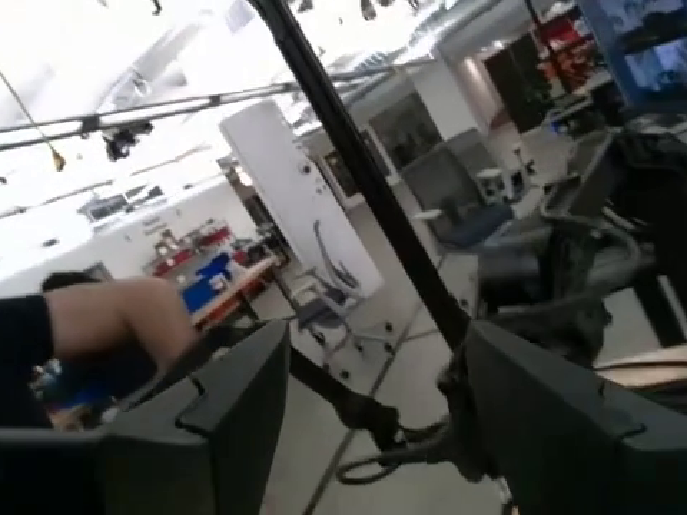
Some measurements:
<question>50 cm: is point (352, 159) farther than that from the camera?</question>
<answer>yes</answer>
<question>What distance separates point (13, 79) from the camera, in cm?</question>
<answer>around 315.6 cm</answer>
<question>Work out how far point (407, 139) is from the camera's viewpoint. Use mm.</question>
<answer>around 4956 mm</answer>
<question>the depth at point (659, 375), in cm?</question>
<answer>around 75.5 cm</answer>
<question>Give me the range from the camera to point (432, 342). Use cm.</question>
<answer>around 331.5 cm</answer>
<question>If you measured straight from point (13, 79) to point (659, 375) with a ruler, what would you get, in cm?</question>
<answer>around 394.9 cm</answer>
